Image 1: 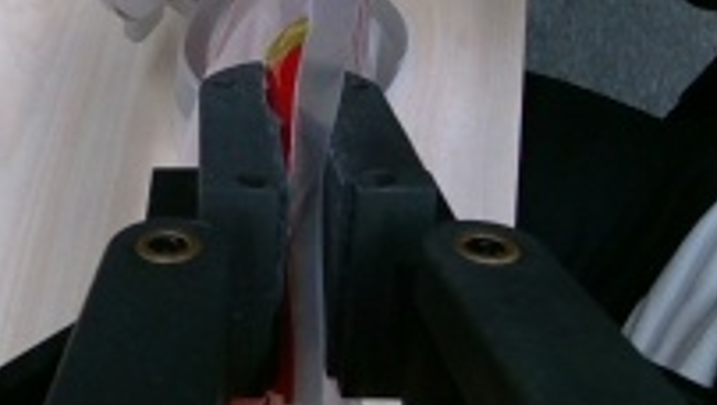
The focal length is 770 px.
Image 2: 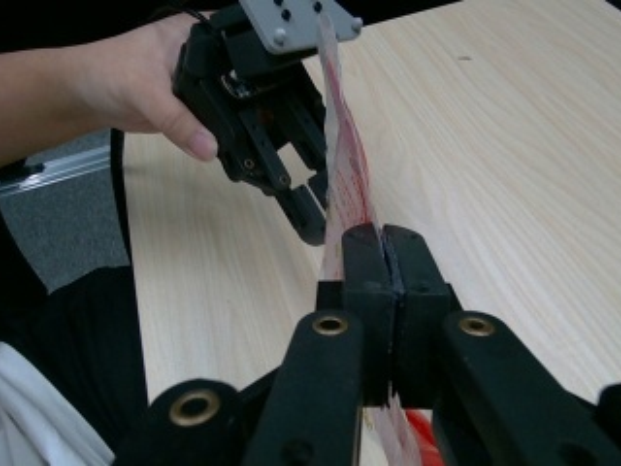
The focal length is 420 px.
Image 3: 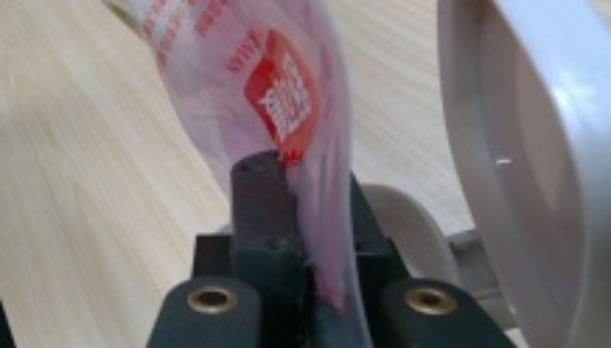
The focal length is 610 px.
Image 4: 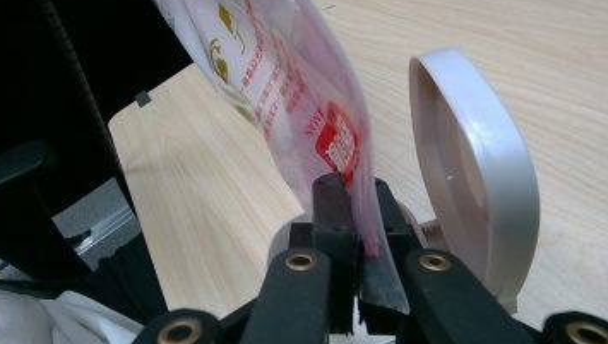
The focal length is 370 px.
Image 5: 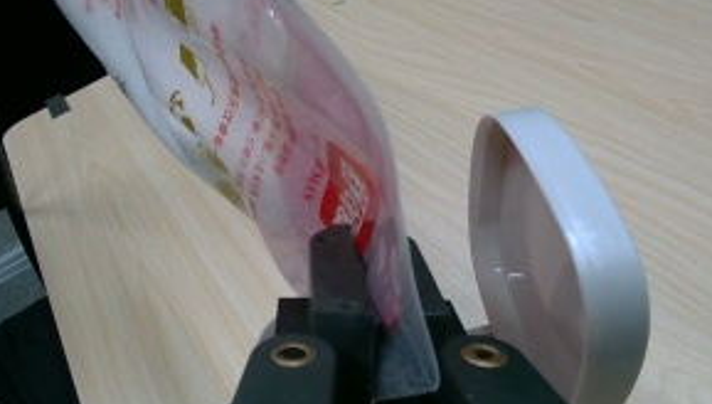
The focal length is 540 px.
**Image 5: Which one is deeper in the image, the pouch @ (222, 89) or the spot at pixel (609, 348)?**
pouch @ (222, 89)

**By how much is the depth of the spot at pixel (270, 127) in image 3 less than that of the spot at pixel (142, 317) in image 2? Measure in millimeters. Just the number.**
210

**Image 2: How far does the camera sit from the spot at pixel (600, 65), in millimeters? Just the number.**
423

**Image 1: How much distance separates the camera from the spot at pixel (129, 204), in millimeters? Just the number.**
343

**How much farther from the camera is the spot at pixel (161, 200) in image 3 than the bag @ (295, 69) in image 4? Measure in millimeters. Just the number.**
224

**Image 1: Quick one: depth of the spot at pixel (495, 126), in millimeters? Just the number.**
392

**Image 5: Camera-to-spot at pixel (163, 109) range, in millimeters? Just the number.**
158

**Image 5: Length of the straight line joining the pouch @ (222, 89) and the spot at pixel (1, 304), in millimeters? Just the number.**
1369

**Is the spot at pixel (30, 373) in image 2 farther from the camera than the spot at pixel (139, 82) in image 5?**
yes

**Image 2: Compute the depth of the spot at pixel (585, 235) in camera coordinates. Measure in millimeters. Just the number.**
315

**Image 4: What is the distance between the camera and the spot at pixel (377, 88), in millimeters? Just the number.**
403

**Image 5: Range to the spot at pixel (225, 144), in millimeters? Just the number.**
152

